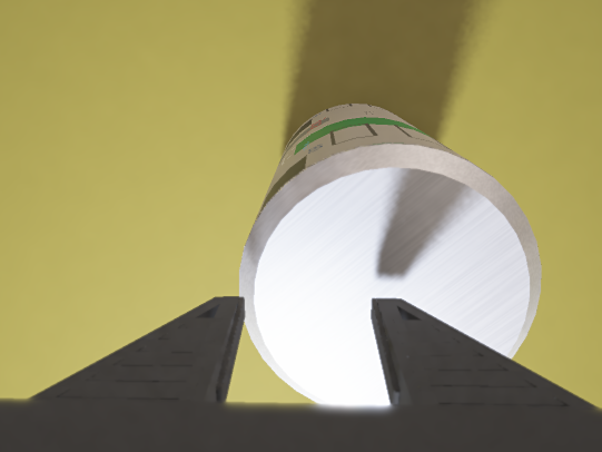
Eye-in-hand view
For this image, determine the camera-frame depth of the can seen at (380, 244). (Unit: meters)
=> 0.100 meters.
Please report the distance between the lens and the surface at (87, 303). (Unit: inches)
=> 9.7 inches.
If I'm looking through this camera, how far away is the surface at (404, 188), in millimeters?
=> 96 millimeters.
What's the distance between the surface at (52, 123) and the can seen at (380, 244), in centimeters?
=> 18.1 centimeters.
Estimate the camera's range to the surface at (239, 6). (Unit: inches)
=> 7.8 inches.
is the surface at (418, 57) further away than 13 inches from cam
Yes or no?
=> No.
